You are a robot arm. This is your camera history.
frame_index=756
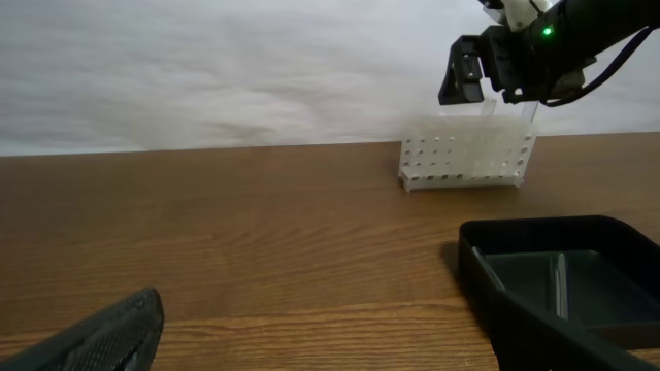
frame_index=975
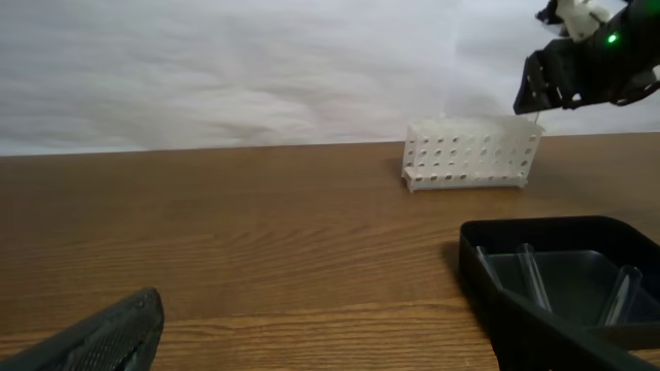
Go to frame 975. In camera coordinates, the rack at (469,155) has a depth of 47.2 centimeters.
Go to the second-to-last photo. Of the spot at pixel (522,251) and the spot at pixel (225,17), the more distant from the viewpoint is the spot at pixel (225,17).
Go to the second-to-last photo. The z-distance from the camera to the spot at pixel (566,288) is 32.6 centimeters.
